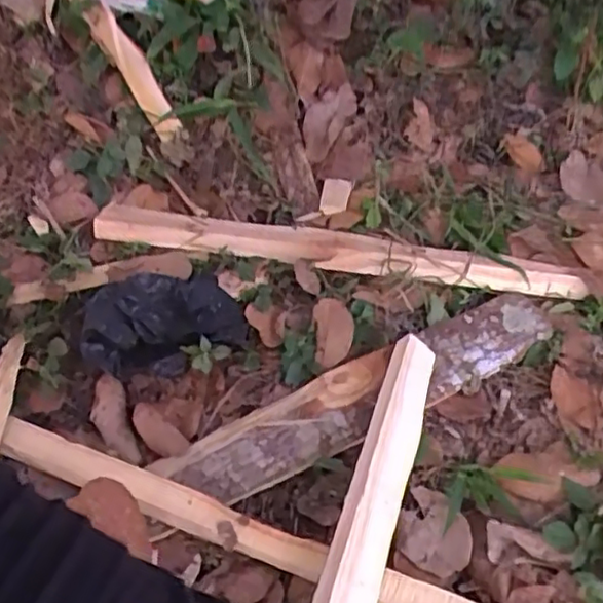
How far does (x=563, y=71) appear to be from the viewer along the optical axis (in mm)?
1032

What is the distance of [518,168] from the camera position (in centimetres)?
99.7

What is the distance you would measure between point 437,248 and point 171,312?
0.361 metres

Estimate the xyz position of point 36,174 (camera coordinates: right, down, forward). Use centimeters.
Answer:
(-38.3, -18.4, 97.6)

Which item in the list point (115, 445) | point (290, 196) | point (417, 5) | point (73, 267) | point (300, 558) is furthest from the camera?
point (417, 5)

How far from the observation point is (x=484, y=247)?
882 millimetres

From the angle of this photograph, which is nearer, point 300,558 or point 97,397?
point 300,558

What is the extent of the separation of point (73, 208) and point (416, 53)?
1.940 feet

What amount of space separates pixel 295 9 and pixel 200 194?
0.400m

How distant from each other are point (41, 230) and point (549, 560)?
72.9 cm

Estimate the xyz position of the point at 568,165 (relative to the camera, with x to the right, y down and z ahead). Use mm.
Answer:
(405, -205, 1011)

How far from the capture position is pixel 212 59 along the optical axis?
104.8 cm

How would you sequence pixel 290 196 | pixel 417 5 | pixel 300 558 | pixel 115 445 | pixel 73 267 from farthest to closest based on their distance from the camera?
pixel 417 5 → pixel 290 196 → pixel 73 267 → pixel 115 445 → pixel 300 558

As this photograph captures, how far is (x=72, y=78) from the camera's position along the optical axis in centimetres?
102.3

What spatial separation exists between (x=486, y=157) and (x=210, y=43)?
1.503 feet

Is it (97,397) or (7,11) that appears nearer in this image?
(97,397)

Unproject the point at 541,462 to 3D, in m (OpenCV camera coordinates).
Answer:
(0.253, 0.170, 0.705)

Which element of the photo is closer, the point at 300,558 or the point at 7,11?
the point at 300,558

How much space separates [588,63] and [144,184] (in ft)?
2.310

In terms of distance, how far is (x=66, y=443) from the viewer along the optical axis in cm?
71.6

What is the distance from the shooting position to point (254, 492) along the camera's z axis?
2.296ft

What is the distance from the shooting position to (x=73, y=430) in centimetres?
75.6

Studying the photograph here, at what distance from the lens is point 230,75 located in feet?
3.410
